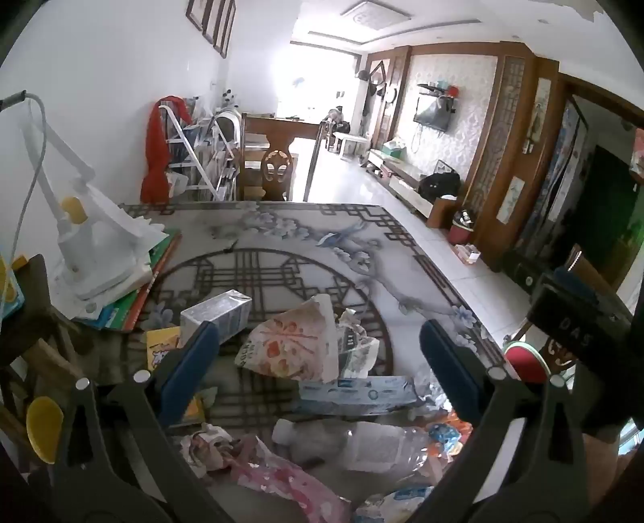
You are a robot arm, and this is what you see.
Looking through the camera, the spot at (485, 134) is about 194.8 cm away.
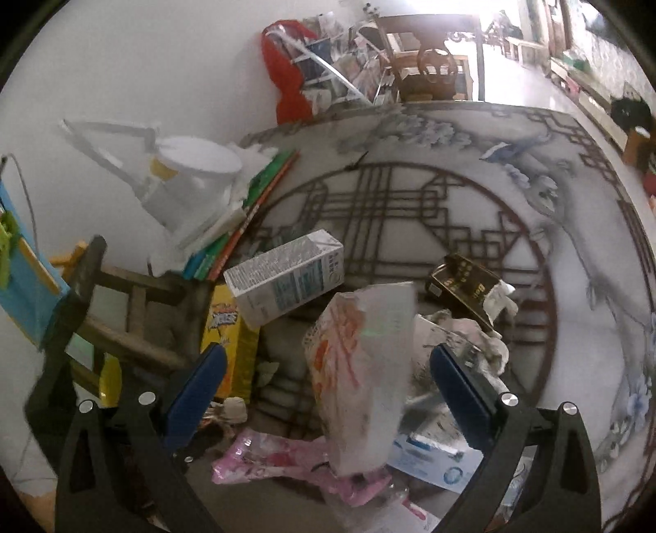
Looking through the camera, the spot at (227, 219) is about 34.5 cm away.
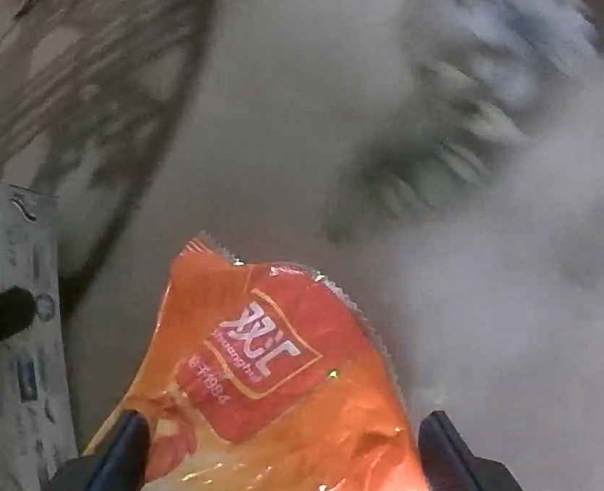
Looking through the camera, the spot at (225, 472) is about 10.7 cm away.
